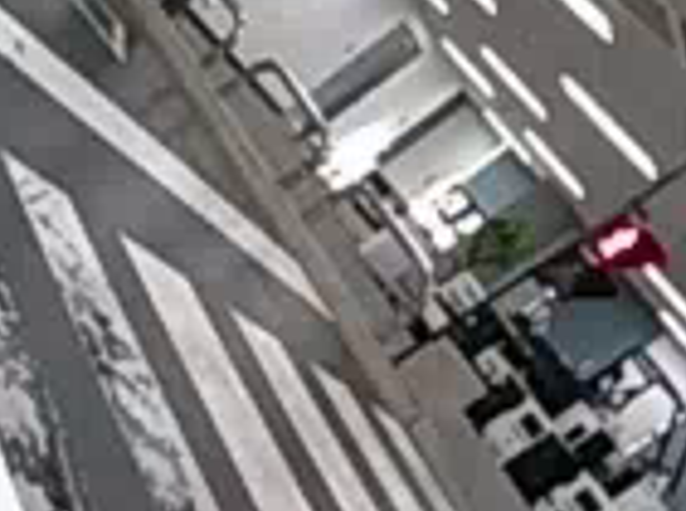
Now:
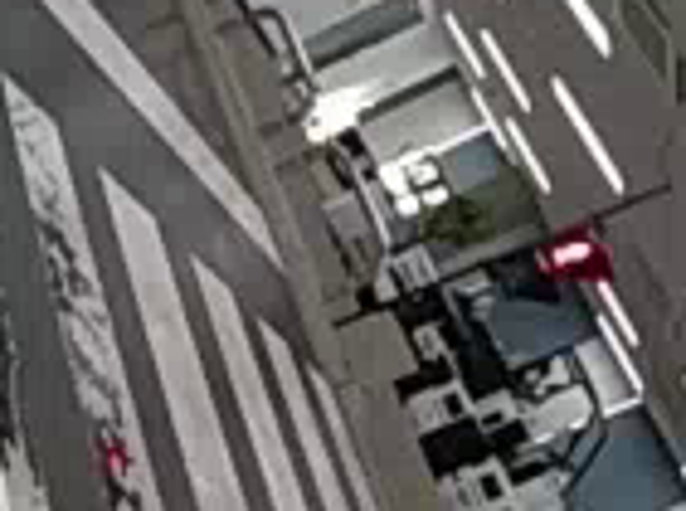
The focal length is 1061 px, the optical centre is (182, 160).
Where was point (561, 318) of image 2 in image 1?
[623, 323]
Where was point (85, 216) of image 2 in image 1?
[112, 281]
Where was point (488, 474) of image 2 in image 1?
[583, 490]
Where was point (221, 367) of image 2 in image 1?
[282, 417]
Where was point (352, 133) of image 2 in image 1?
[375, 176]
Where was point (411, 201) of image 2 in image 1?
[447, 234]
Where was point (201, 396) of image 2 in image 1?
[267, 449]
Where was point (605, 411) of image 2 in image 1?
out of view
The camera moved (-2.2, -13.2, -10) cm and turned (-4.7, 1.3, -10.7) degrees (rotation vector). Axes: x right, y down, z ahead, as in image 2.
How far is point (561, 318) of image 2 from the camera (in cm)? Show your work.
Same point in image 1: (623, 323)
Lens distortion: small
With the camera's turn undone = (623, 323) rotated by (4.7, -1.3, 10.7) degrees = (561, 309)
Disparity in y = 309 - 318 = -9 px, too small to triangulate
Depth ≈ 950.5 cm
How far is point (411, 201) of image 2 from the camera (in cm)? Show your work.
Same point in image 1: (447, 234)
Lens distortion: small
With the camera's turn undone = (447, 234) rotated by (4.7, -1.3, 10.7) degrees = (411, 192)
Disparity in y = 192 - 201 = -9 px, too small to triangulate
Depth ≈ 848.0 cm
